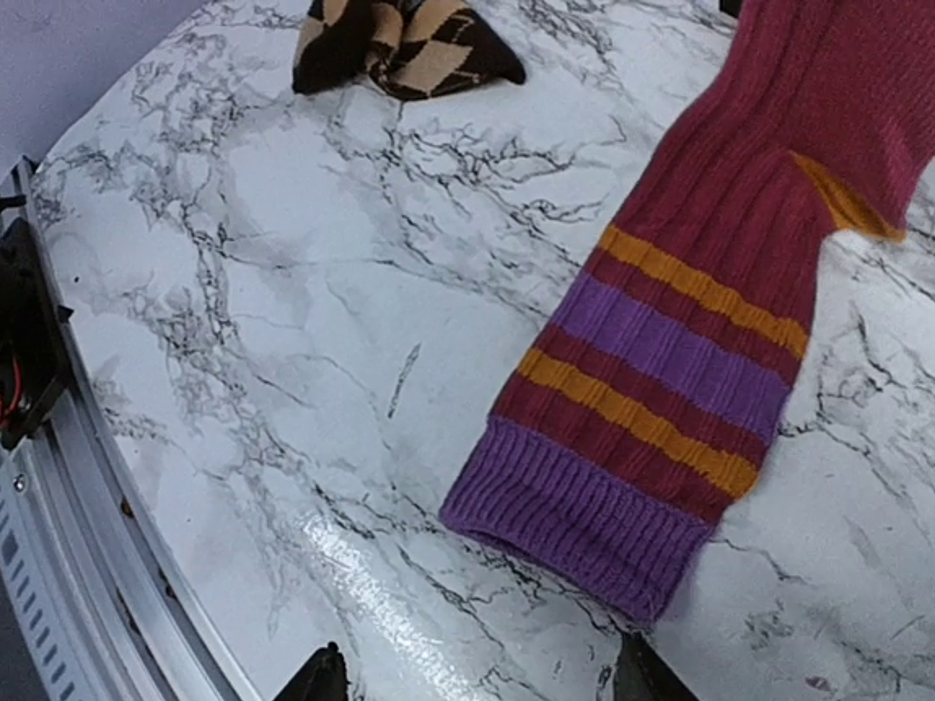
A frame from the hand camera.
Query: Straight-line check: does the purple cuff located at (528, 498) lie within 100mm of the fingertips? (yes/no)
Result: yes
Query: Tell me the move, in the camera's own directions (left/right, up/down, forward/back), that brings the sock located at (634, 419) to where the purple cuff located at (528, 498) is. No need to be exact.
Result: 33mm left, 23mm down, 2mm back
